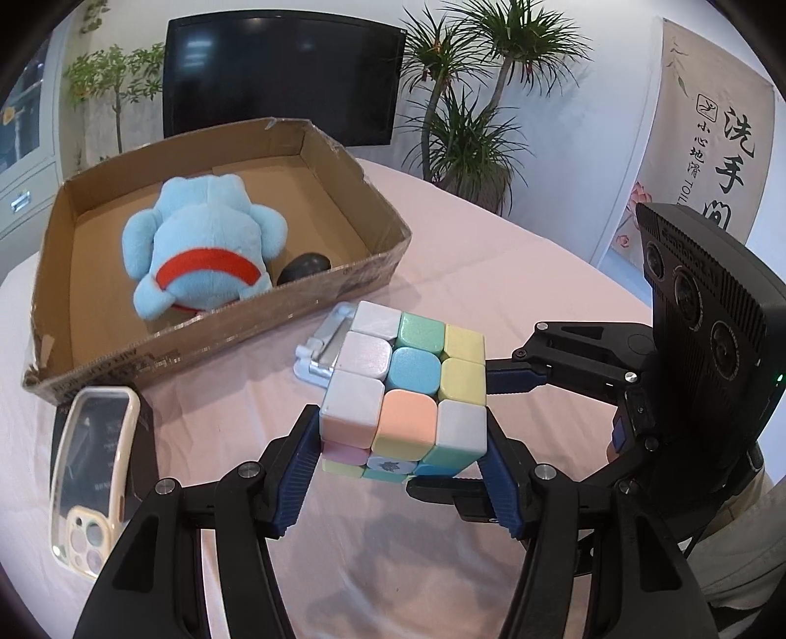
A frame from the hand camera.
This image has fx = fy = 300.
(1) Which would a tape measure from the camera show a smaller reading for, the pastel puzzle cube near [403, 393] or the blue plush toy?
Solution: The pastel puzzle cube.
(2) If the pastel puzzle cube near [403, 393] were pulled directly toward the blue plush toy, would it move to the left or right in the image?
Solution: Left.
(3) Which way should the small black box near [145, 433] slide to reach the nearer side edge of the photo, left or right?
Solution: Left.
